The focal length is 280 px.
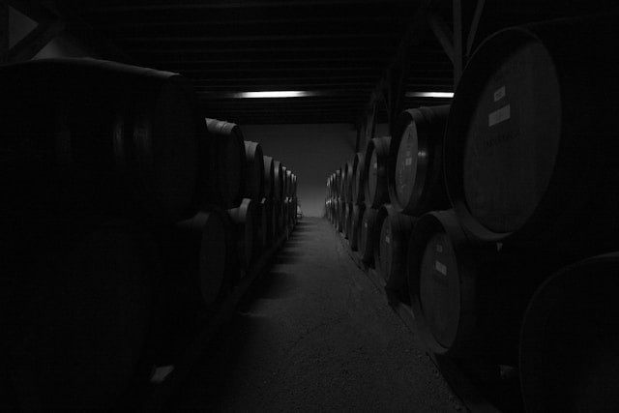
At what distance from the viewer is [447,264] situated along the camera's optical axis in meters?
1.45

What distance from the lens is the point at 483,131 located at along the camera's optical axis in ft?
3.87

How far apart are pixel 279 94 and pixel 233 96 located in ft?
4.14

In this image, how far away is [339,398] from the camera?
4.74 ft

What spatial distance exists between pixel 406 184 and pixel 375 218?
2.95 feet

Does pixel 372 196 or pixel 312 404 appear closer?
pixel 312 404

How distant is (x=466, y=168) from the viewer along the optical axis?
1.31 metres

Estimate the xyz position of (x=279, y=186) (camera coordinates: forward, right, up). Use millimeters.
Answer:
(5285, -574, 383)

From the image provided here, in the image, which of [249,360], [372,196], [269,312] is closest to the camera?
[249,360]

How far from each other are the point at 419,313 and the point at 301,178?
11.7m

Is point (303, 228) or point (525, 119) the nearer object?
point (525, 119)

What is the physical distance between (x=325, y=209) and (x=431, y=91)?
6.40 meters

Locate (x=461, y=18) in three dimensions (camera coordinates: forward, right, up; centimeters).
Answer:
(179, 97, 120)

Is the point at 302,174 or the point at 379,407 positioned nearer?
the point at 379,407

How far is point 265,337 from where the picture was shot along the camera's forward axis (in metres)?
2.11

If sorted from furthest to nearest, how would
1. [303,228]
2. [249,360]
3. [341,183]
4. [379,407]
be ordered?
1. [303,228]
2. [341,183]
3. [249,360]
4. [379,407]

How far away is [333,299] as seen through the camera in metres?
2.88

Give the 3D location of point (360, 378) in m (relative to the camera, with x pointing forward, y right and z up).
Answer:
(1.61, 0.29, -0.99)

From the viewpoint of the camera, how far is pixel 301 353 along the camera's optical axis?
6.18ft

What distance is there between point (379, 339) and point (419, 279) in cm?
60

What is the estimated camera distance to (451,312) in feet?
4.57

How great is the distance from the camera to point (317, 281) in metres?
3.47

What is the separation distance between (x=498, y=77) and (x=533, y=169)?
0.43 m
